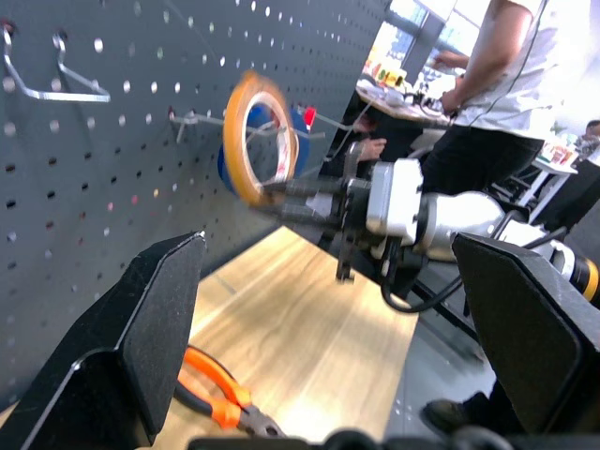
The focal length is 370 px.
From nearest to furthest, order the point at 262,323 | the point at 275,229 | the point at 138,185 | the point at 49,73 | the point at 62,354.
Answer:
the point at 62,354 → the point at 49,73 → the point at 138,185 → the point at 262,323 → the point at 275,229

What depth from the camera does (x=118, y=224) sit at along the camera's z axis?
30.0 cm

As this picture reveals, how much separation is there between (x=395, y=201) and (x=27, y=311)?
0.282 m

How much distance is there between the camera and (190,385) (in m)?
0.368

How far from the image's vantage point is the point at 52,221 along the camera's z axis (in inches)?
9.59

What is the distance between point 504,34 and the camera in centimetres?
95.6

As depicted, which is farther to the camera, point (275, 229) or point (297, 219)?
point (275, 229)

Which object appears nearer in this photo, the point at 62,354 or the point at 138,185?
the point at 62,354

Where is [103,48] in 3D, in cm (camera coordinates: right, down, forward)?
(-11.3, -10.3, 21.3)

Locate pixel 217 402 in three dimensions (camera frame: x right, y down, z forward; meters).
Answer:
(-0.076, 0.168, 0.349)

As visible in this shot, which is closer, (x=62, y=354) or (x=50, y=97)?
(x=62, y=354)

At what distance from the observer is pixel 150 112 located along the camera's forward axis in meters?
0.269

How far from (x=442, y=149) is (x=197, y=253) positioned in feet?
3.626

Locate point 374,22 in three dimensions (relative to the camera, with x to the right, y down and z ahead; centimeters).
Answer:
(12.1, -32.4, 58.6)

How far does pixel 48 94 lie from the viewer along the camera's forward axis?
19.7cm

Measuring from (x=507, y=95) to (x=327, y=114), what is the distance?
0.676m

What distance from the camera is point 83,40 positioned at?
0.201m

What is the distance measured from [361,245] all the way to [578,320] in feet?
0.869

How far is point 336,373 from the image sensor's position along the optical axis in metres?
0.445

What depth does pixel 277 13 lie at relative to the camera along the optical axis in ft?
1.149

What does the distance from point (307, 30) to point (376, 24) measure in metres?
0.244

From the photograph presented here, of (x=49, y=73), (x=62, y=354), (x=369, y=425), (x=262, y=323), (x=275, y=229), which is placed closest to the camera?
(x=62, y=354)

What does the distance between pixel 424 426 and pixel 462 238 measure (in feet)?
4.269
